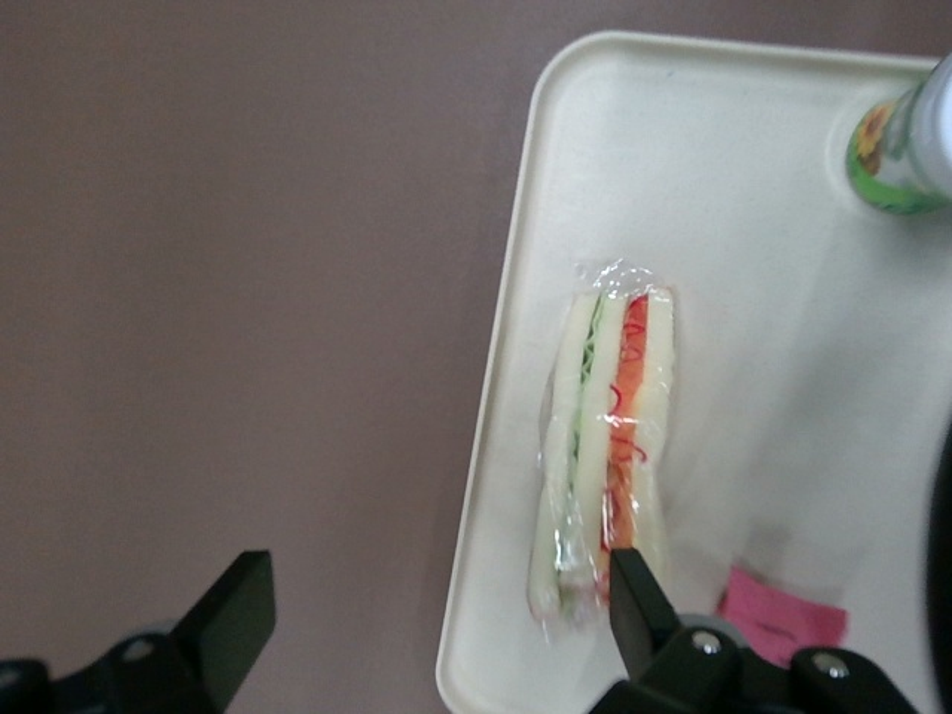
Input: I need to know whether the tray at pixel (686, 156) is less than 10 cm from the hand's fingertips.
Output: No
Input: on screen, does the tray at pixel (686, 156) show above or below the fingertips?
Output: Above
